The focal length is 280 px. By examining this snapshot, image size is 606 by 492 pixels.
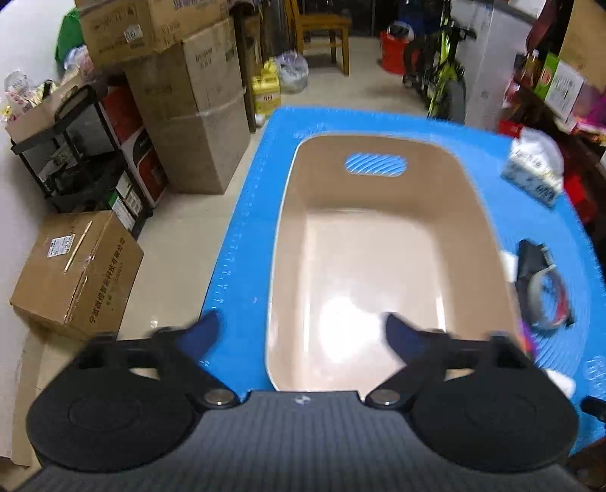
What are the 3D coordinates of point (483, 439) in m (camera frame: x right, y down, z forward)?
(0.036, 0.039, 0.039)

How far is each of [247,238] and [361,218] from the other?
0.541ft

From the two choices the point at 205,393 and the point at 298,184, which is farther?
the point at 298,184

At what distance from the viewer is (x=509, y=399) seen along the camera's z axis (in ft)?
0.157

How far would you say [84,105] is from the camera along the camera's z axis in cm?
56.8

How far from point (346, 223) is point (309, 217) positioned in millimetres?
53

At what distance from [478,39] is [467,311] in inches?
59.88

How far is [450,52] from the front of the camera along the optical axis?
740 mm

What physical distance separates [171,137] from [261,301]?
0.835m

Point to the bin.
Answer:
[287, 234]

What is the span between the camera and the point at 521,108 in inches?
35.69

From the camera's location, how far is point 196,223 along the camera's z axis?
102.2cm

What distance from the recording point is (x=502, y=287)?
204 millimetres

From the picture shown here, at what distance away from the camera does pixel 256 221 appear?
409mm

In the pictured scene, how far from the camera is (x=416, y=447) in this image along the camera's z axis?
1.63 inches

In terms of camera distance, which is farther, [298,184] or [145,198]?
[145,198]

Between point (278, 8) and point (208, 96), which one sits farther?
point (278, 8)

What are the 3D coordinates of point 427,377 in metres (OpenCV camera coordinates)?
(0.033, 0.034, 0.065)
